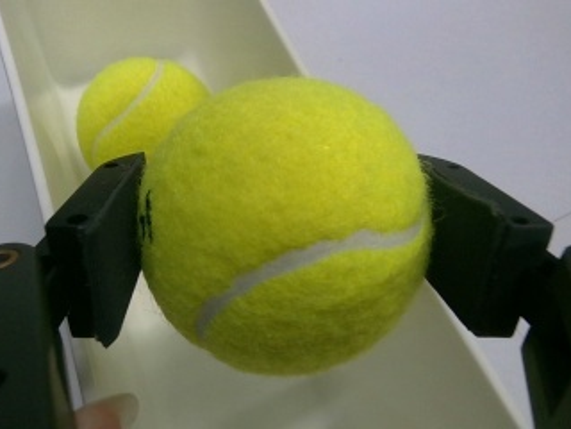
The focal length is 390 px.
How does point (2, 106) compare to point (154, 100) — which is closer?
point (154, 100)

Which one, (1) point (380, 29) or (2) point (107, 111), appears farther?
(1) point (380, 29)

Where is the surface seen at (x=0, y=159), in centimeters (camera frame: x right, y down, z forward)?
(-15.6, -3.0, 19.9)

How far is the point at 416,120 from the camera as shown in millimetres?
271

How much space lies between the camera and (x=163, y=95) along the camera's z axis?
15.6 cm

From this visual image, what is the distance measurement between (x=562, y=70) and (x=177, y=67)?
31.2 cm

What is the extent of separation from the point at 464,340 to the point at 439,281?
0.098 feet

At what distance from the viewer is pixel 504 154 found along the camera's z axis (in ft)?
0.897

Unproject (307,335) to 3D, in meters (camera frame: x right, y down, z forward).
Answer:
(0.003, 0.020, 0.064)

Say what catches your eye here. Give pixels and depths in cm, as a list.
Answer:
- fuzzy yellow tennis ball (284,222): 5.8 cm

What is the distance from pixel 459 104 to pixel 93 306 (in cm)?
28.3

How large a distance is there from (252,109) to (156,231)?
27mm

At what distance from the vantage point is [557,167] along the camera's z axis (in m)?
0.278

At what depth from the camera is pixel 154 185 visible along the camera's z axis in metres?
0.068

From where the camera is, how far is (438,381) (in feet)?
0.420

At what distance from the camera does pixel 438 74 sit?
0.294 m

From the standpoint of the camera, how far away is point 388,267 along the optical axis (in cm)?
6.5

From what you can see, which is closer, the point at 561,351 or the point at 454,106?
the point at 561,351
